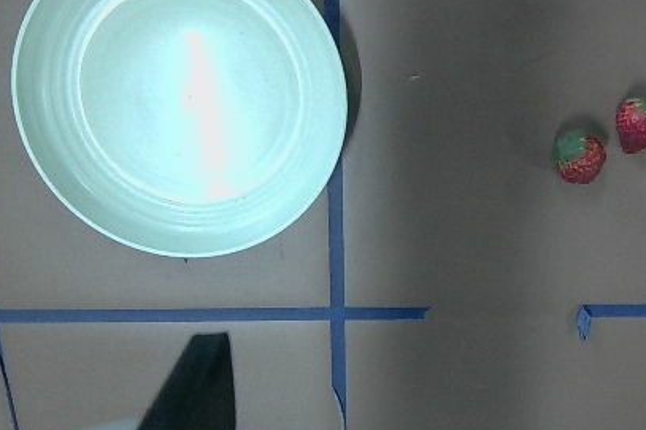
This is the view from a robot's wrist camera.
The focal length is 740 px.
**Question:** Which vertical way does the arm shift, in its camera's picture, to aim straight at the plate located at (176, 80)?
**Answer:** up

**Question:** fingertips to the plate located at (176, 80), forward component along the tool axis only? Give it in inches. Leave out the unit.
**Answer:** 12

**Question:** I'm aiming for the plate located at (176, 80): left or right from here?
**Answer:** left

